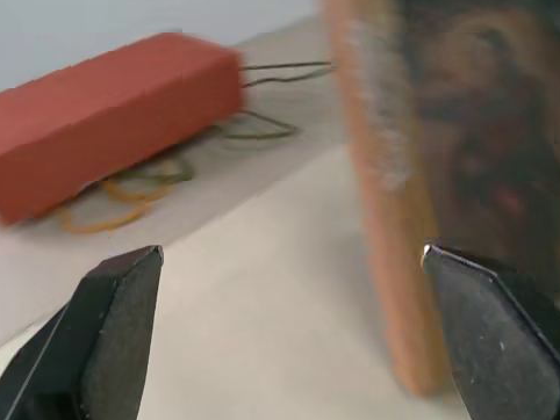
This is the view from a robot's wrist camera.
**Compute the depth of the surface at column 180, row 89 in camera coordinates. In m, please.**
Roughly 0.351 m.

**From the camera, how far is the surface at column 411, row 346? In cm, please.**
Roughly 15.7 cm.

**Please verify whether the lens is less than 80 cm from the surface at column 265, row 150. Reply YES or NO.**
YES.

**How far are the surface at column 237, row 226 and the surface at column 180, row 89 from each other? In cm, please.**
Roughly 14.0 cm.

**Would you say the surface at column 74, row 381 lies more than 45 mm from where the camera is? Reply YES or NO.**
YES.

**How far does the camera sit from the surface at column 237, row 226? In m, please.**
Roughly 0.269 m.

